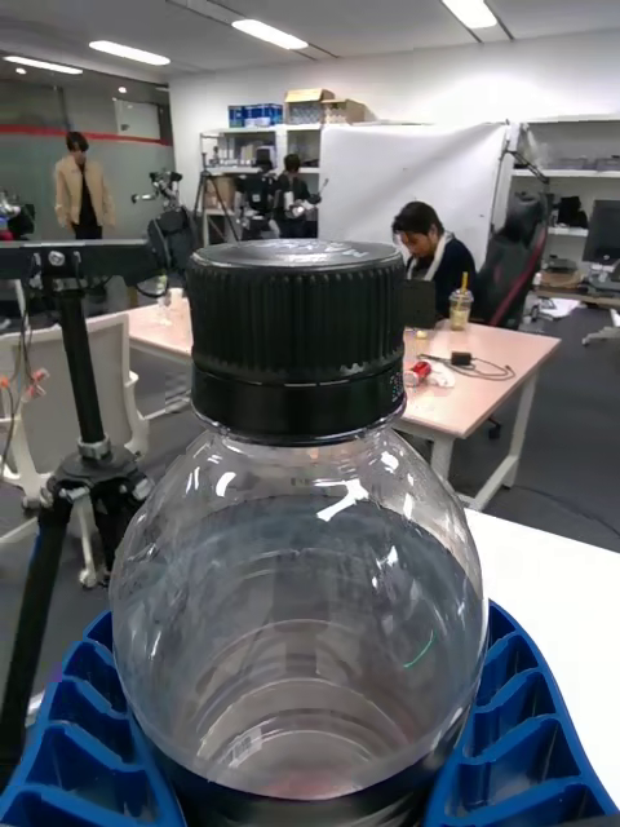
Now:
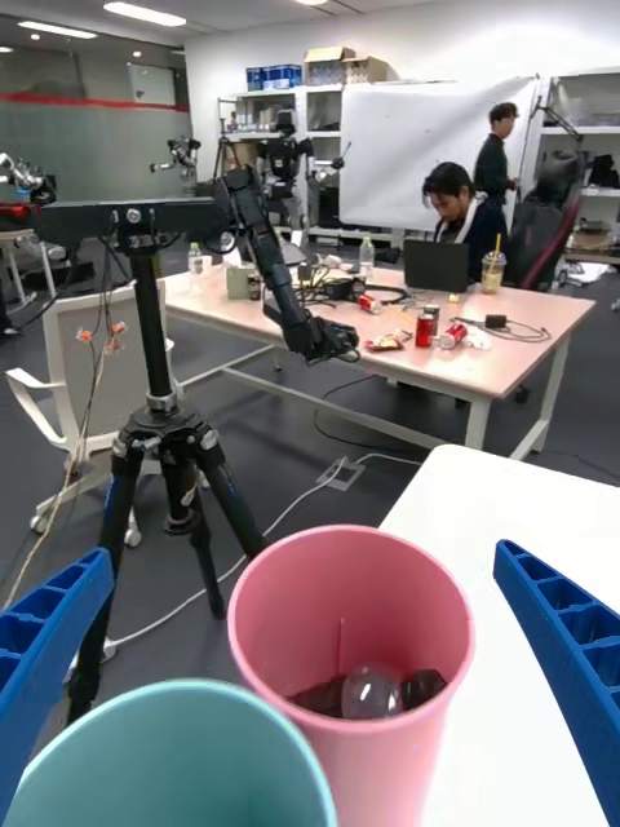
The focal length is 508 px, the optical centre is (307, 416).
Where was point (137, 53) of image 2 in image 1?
[122, 89]
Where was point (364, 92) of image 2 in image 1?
[342, 131]
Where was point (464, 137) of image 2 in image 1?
[438, 177]
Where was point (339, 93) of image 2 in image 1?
[318, 132]
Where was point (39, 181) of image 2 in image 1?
[16, 210]
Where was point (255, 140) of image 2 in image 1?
[234, 174]
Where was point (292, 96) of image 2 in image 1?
[273, 133]
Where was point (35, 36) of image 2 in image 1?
[20, 70]
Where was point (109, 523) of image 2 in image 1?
[33, 577]
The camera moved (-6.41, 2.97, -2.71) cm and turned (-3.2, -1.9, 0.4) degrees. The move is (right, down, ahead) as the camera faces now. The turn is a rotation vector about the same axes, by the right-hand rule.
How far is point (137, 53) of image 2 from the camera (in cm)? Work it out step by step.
In image 1: (122, 89)
Lens distortion: small
Corrected for the turn = (122, 89) rotated by (3.2, 1.9, -0.4) degrees = (132, 53)
Parallax in x = 132 − 137 = -5 px, too small to triangulate
Estimated depth ≈ 652.6 cm
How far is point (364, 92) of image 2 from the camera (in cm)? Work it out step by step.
In image 1: (342, 131)
Lens distortion: small
Corrected for the turn = (342, 131) rotated by (3.2, 1.9, -0.4) degrees = (358, 91)
Parallax in x = 358 − 364 = -6 px, too small to triangulate
Estimated depth ≈ 561.4 cm
